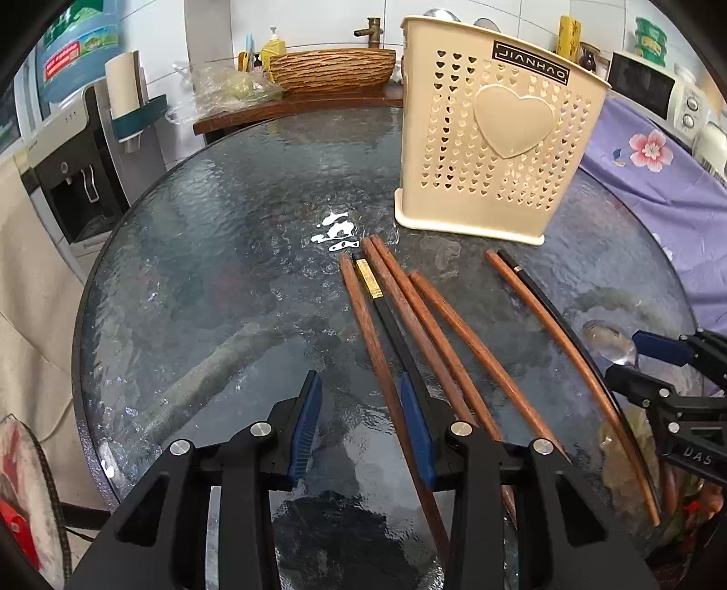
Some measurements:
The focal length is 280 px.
Comparing point (535, 346) with point (271, 193), the object at greater depth is point (271, 193).
Comparing point (382, 207) with point (172, 264), the object at greater depth is point (382, 207).
The estimated depth of point (535, 417) from the camera is 4 inches.
The camera's distance to point (483, 398) comes out to 5 inches.
In this image, the depth of point (505, 389) is roughly 5 inches.
